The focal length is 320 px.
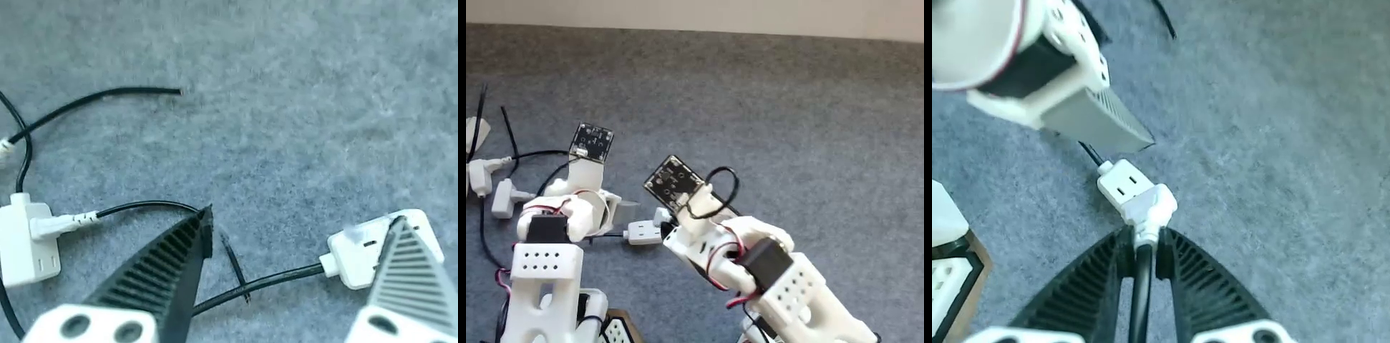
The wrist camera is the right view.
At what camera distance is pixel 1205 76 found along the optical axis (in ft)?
0.923

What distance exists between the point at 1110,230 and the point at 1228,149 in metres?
0.114

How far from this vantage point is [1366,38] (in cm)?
31.3

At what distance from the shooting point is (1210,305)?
0.085m

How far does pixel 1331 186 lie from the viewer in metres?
0.265

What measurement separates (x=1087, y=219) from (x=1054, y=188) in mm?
34

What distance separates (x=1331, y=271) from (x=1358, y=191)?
0.233 feet

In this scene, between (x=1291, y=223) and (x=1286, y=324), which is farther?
(x=1291, y=223)

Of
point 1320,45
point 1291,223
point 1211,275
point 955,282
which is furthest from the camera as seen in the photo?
point 1320,45

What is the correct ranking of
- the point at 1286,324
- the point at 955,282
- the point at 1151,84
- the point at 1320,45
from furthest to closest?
the point at 1320,45 → the point at 1151,84 → the point at 1286,324 → the point at 955,282

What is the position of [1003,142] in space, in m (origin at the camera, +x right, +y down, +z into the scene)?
(-0.127, -0.022, 0.248)

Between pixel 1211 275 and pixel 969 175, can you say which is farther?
pixel 969 175

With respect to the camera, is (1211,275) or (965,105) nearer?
(1211,275)

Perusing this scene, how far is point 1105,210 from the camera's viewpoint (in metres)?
0.240

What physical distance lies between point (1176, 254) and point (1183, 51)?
223 millimetres

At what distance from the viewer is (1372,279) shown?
0.810 feet

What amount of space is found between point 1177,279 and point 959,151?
22.1 centimetres

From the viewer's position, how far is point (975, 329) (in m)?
0.211

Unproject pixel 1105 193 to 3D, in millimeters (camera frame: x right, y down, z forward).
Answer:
(-46, 15, 232)

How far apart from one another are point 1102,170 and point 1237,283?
163mm

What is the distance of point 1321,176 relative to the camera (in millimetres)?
266

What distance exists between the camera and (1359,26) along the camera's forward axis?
12.46 inches

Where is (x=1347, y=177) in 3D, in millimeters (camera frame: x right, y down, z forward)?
(148, 5, 269)
